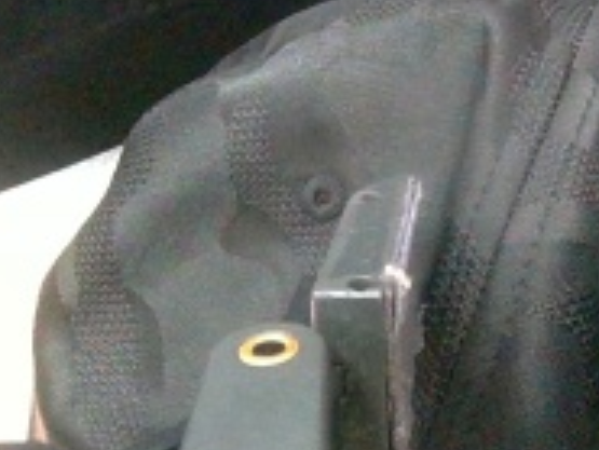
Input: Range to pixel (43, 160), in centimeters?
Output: 144.1 centimeters
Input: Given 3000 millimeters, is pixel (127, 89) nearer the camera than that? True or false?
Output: true
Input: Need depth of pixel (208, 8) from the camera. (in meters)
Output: 1.456 meters
